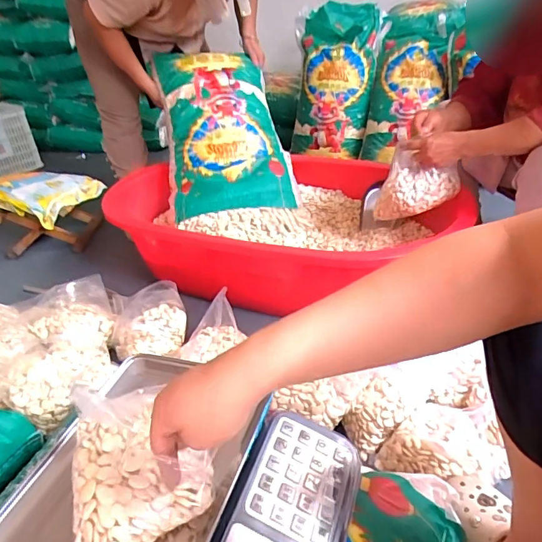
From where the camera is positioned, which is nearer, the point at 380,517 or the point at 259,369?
the point at 259,369

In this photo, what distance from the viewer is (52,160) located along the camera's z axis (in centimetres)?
261.2

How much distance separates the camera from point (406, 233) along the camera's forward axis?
3.999 ft

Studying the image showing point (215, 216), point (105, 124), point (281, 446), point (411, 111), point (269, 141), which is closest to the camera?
point (281, 446)

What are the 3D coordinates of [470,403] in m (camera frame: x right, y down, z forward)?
(0.363, 0.241, 0.827)

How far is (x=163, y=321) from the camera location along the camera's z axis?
101.7cm

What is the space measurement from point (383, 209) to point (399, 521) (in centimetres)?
70.0

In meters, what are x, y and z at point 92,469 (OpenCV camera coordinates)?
(-0.177, 0.197, 0.450)

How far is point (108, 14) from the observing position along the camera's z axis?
1300 mm

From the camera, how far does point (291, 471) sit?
54.6 centimetres

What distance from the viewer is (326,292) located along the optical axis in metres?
0.984

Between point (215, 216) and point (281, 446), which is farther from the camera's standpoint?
point (215, 216)

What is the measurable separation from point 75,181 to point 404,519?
58.65 inches

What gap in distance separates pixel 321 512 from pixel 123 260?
1273 millimetres

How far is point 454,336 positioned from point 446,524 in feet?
1.427

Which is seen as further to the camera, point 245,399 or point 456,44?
point 456,44

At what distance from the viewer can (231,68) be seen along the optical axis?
144.2 cm

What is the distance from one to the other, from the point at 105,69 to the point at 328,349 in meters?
1.399

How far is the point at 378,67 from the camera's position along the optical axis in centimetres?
177.5

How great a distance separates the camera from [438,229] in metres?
1.239

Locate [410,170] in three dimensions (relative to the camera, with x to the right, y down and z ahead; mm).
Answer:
(312, -226, 1017)

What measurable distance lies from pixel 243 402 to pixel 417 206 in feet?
2.690

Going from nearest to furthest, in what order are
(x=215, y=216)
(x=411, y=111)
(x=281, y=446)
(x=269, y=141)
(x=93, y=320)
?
(x=281, y=446) → (x=93, y=320) → (x=215, y=216) → (x=269, y=141) → (x=411, y=111)
